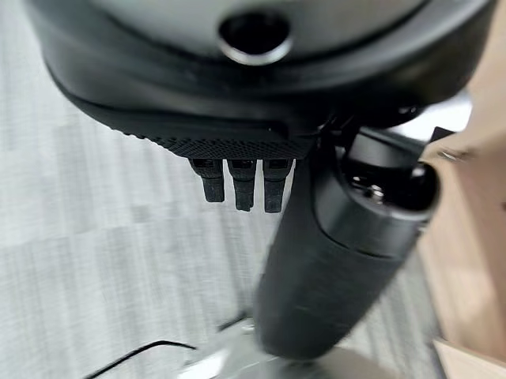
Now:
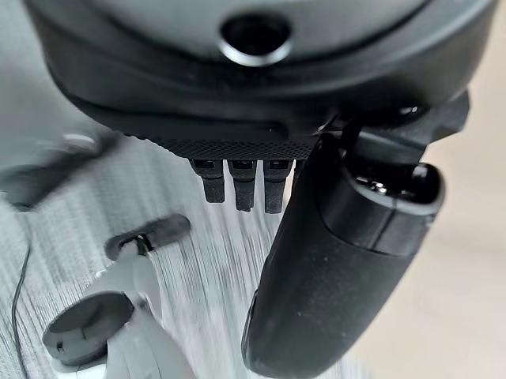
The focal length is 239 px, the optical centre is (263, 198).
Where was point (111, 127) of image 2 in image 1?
on the gripper
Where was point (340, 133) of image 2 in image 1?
on the gripper
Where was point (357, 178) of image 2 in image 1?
on the gripper
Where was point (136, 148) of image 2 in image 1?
hidden
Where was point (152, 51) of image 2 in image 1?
on the gripper
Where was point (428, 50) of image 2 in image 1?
on the gripper
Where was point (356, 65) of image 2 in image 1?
on the gripper
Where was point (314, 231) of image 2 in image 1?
on the gripper
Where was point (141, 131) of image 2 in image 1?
on the gripper
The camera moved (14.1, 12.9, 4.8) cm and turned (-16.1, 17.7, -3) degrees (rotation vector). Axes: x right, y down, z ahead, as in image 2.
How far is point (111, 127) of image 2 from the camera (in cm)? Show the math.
Match in image 1: it moves with the camera, so can't triangulate
Depth ~ 6.6 cm
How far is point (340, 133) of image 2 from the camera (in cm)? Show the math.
Match in image 1: it moves with the camera, so can't triangulate
Depth ~ 5.8 cm
